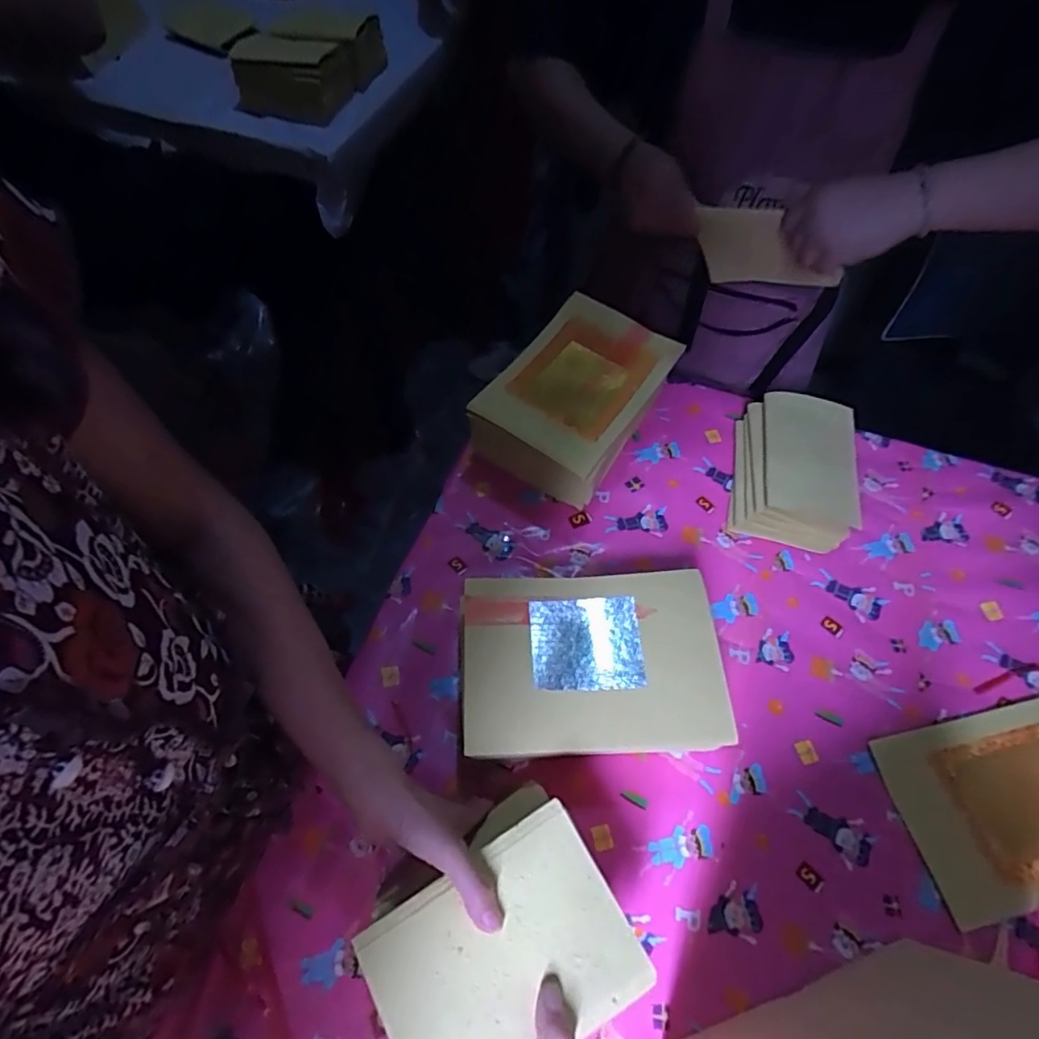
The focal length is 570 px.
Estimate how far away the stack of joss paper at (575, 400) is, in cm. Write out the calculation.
Endpoints: (617, 312), (515, 476)
Real size ≈ 23.7 cm
Size in pixels = √((617 − 515)² + (476 − 312)²) = 193 px
Distance from the camera = focal length × real size / size in pixels = 570 × 23.7 / 193 = 70.0 cm
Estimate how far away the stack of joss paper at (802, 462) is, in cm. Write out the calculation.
Endpoints: (798, 393), (798, 549)
Real size ≈ 18.3 cm
Size in pixels = 549 − 393 = 156 px
Distance from the camera = focal length × real size / size in pixels = 570 × 18.3 / 156 = 66.9 cm
